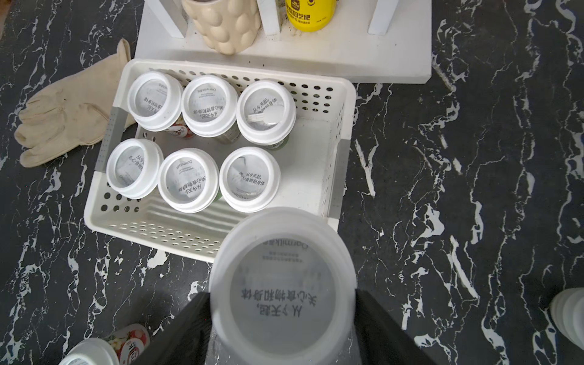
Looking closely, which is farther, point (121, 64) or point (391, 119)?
point (121, 64)

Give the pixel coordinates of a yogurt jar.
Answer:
[281,284]

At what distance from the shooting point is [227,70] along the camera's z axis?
0.247 m

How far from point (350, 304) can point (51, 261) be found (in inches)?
19.39

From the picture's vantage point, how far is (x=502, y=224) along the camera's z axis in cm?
26.4

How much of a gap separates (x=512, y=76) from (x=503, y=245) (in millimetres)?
216

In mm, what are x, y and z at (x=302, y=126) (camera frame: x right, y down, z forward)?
(29, -82, 309)

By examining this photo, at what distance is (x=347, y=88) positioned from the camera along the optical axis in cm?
22.4

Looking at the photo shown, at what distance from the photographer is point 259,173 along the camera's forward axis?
0.233 meters

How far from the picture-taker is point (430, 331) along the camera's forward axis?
258 millimetres

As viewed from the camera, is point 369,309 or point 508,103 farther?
point 508,103

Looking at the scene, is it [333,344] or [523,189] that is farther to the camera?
[523,189]

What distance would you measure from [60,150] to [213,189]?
0.331 meters

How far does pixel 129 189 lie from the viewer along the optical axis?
0.781 ft

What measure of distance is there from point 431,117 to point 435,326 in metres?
0.258

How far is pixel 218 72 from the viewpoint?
0.838ft

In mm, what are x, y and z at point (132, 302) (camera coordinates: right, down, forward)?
(-231, 167, 313)

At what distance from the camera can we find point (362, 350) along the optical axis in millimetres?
86
